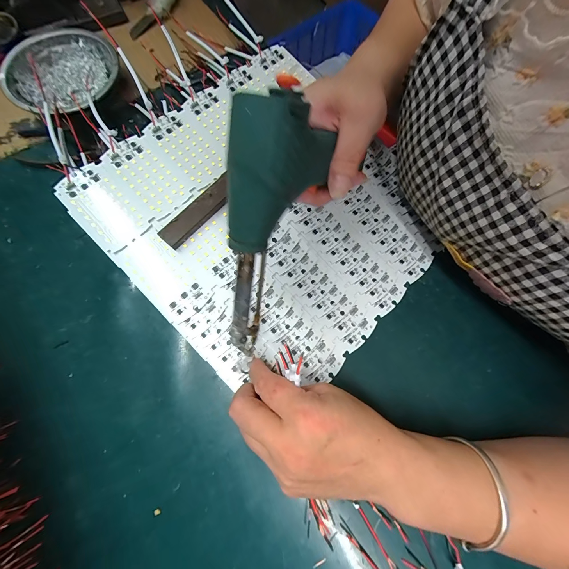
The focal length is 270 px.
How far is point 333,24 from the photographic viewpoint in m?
1.194

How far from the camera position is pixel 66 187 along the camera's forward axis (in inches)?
10.07

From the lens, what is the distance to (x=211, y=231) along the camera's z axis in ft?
0.874

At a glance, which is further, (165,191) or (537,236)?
(165,191)

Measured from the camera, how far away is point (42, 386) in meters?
0.254

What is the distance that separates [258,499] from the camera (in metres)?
0.232

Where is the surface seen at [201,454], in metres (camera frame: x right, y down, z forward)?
(-0.074, 0.150, 0.240)

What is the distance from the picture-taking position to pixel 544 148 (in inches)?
6.53

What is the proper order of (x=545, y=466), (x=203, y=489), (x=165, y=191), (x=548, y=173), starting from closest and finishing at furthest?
(x=548, y=173) → (x=545, y=466) → (x=203, y=489) → (x=165, y=191)

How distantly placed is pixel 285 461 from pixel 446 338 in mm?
202

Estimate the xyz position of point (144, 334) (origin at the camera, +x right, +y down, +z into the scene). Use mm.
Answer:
(-140, 50, 271)

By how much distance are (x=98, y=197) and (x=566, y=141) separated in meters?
0.356

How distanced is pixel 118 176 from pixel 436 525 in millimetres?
387

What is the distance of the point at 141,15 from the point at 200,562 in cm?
65.2

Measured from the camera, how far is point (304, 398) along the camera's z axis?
18.3cm

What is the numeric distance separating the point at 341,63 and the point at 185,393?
5.388 feet

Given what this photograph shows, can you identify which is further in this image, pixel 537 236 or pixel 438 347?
pixel 438 347

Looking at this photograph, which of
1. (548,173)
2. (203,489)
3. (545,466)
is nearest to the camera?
(548,173)

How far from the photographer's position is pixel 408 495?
0.587 ft

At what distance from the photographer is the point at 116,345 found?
10.49 inches

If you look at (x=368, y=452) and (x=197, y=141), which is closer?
(x=368, y=452)

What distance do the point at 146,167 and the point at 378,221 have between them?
0.248 m

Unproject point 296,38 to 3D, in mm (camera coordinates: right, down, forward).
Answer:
(50, -1004, 1103)
